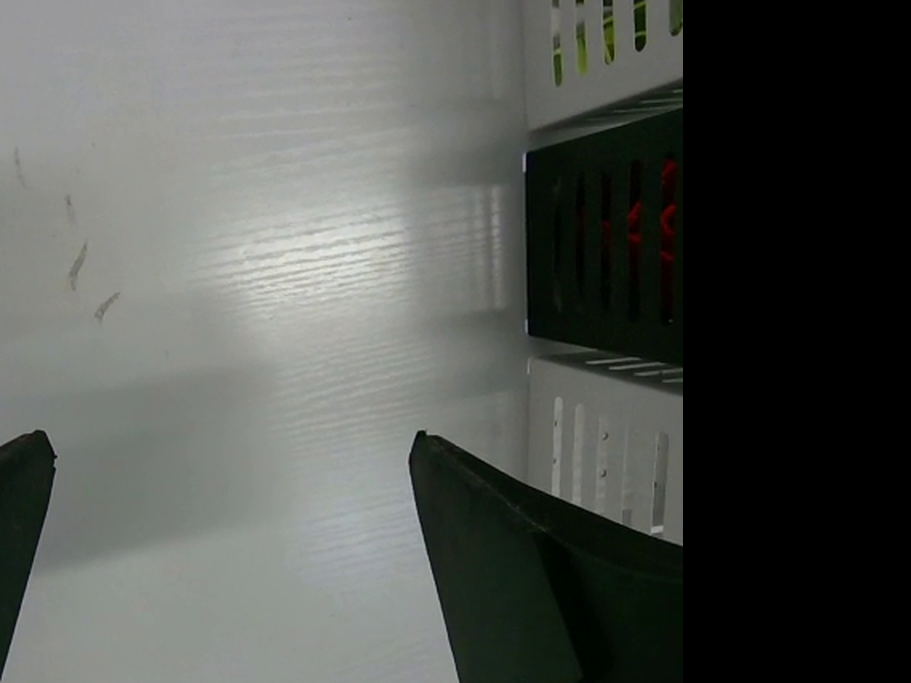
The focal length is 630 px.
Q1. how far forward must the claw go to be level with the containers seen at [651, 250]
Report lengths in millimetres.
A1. 65 mm

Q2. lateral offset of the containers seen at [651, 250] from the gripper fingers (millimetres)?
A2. 126 mm to the right

